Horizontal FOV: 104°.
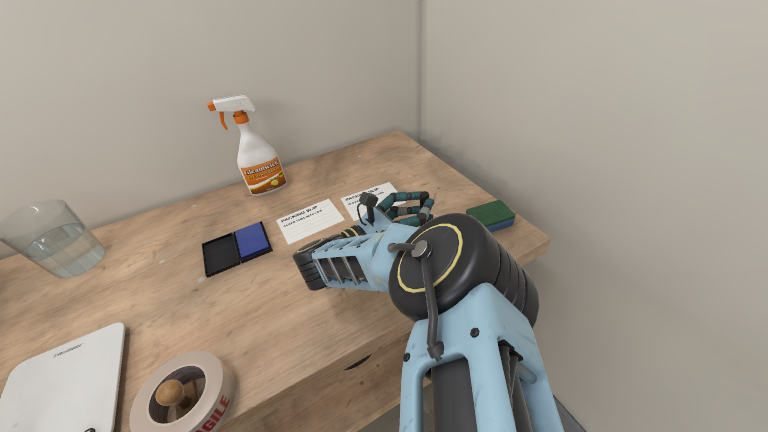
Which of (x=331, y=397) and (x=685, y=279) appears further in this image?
(x=331, y=397)

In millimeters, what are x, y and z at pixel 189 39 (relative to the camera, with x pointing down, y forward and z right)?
(-403, 696, -444)

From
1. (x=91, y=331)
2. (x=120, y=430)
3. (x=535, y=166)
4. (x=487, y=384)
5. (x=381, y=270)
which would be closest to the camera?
(x=487, y=384)

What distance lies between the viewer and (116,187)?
789mm

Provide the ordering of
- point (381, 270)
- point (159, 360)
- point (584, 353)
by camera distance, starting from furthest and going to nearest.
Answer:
point (584, 353) → point (159, 360) → point (381, 270)

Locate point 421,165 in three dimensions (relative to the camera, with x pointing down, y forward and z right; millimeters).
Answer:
(-153, 923, 114)

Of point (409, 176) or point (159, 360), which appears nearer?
point (159, 360)

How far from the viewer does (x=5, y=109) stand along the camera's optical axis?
24.35 inches

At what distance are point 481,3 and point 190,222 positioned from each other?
910mm

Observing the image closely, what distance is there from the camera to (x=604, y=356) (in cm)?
79.4

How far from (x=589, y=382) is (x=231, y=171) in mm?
1216

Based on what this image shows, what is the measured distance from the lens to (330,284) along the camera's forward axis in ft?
1.440

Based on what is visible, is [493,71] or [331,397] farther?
[331,397]

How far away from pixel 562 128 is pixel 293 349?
70.0 centimetres

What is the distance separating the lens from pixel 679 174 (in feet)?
1.667

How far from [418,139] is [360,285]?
0.916 meters

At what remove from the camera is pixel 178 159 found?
2.700 feet

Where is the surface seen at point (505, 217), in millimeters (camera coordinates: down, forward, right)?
(3, 681, 272)

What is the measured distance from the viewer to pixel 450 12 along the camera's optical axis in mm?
817

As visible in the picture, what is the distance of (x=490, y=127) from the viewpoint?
0.846 metres

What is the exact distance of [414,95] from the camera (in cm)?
107.1

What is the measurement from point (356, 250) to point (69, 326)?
0.656 metres

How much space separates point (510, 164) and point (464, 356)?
0.757m
